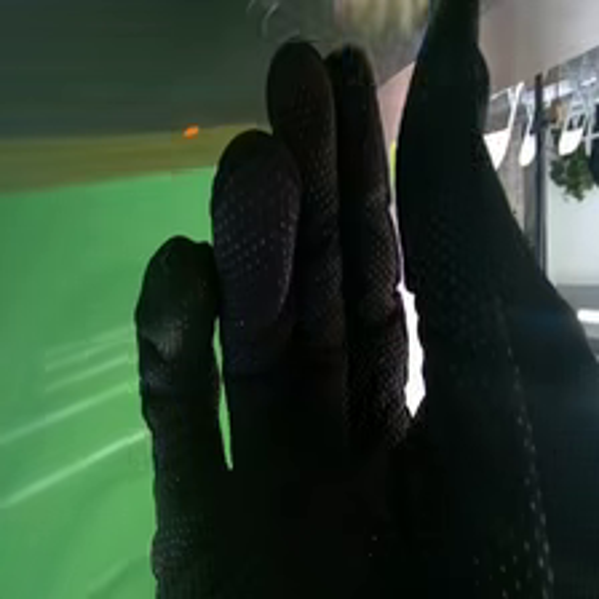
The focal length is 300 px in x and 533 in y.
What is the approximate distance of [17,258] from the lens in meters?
0.90

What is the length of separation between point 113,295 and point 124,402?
21.6 centimetres

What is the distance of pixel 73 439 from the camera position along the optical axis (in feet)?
3.22

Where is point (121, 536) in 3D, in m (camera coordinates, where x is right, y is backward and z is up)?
(-0.642, -1.064, -0.478)

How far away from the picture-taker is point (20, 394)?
2.974 ft

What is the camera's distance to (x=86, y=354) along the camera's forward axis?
1000mm

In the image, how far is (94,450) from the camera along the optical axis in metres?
1.02

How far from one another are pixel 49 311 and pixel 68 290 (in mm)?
61

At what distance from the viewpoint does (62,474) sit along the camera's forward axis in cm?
96.6

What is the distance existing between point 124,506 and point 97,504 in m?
0.08

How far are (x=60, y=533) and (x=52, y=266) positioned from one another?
1.586 ft

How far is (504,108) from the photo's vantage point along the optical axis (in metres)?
2.14

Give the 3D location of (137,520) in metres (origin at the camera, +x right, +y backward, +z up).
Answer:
(-0.601, -1.094, -0.458)

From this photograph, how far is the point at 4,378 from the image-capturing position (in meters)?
0.89

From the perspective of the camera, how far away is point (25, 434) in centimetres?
91.5

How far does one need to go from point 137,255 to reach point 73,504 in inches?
19.85

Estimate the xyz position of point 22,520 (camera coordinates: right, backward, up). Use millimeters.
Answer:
(-849, -912, -381)

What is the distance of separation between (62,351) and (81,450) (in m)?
0.20
